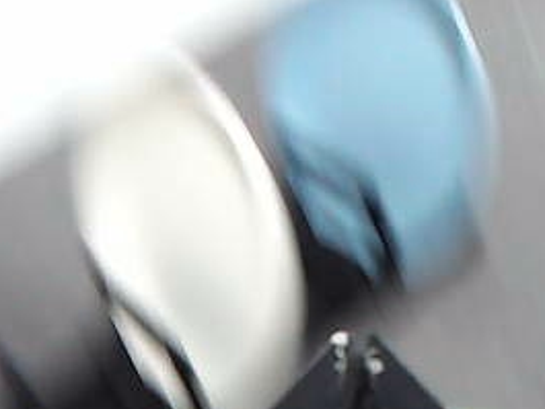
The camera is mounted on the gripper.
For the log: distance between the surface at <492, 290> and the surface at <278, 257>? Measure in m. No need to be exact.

Approximately 0.21 m.

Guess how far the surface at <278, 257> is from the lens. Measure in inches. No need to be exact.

20 in or so.

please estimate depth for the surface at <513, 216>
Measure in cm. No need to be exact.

It's about 71 cm away.

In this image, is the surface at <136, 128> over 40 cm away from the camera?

Yes.

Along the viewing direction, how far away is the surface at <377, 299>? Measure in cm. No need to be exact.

Looks like 66 cm.

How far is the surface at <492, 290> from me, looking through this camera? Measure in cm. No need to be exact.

Depth: 65 cm.

